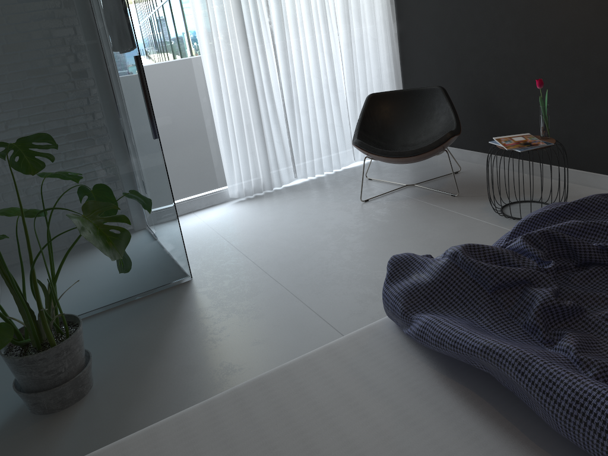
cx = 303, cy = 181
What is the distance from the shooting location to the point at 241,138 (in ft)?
13.8

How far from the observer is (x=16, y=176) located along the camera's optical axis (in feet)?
8.20

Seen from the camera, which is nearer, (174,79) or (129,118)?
(129,118)

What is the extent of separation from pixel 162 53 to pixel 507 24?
2506 mm

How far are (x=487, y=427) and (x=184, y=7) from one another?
361 cm

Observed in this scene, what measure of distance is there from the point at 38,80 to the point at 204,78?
1736 millimetres

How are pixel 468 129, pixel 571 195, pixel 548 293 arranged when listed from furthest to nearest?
1. pixel 468 129
2. pixel 571 195
3. pixel 548 293

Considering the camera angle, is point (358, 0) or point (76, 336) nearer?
point (76, 336)

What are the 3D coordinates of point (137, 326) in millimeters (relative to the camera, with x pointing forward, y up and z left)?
(2599, -719, 825)

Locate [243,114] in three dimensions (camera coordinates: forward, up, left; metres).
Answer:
(4.21, 0.53, 0.48)

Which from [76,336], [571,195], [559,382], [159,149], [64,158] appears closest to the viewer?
[559,382]

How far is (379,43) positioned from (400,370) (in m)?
3.81

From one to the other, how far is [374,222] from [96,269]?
170 centimetres

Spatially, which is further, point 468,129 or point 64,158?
point 468,129

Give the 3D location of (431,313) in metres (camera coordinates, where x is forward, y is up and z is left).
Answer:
(1.35, -0.34, -0.33)

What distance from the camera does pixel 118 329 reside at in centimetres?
259

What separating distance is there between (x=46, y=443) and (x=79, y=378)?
0.25m

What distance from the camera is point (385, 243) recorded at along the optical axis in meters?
3.09

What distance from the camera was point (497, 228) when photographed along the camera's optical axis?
304 centimetres

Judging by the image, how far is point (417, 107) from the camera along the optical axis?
4.13 meters

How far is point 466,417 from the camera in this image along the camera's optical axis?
1.13 m

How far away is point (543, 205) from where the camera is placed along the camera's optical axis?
129 inches

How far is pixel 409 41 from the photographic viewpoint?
182 inches
